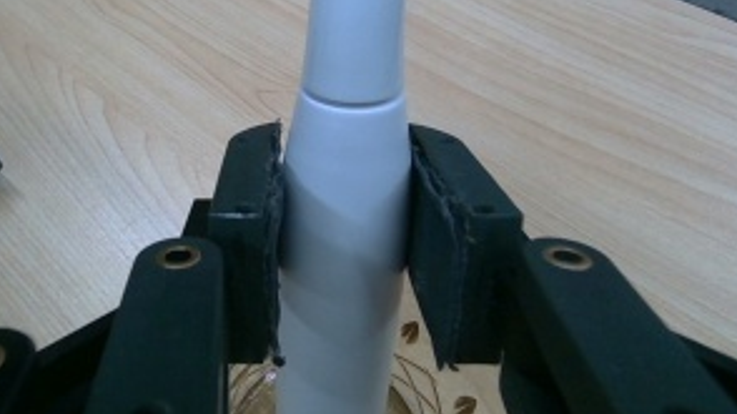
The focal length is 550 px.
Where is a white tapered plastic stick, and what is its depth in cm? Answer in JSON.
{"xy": [349, 141], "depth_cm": 8.3}
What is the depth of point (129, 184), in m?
0.24
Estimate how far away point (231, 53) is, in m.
0.28
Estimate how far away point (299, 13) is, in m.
0.29
